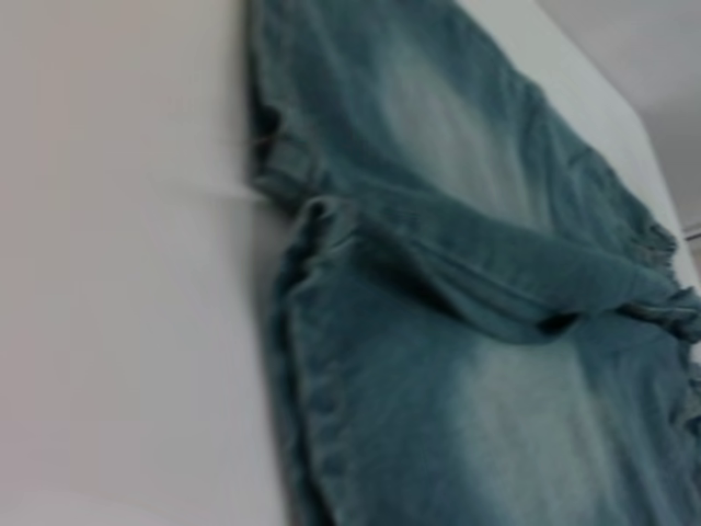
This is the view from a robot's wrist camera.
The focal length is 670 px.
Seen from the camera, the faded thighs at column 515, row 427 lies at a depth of 28 cm.
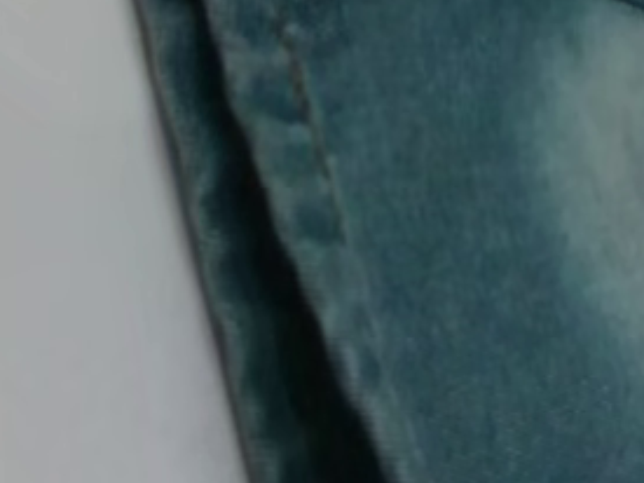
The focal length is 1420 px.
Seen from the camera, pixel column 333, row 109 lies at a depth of 21 cm.
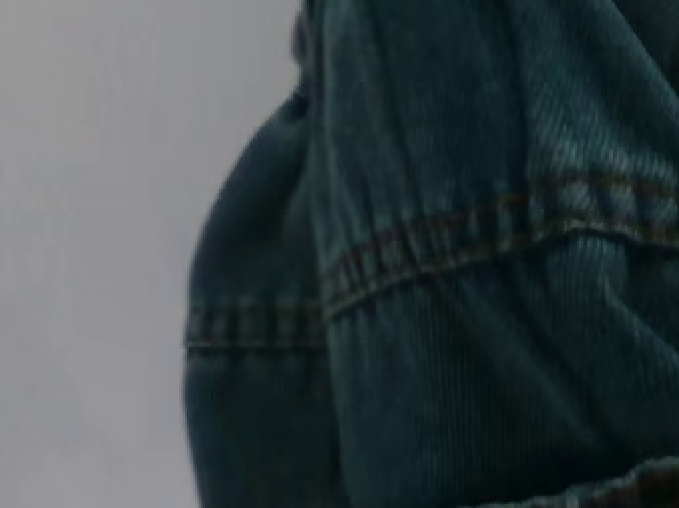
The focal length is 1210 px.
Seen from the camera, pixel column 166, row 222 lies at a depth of 66 cm.
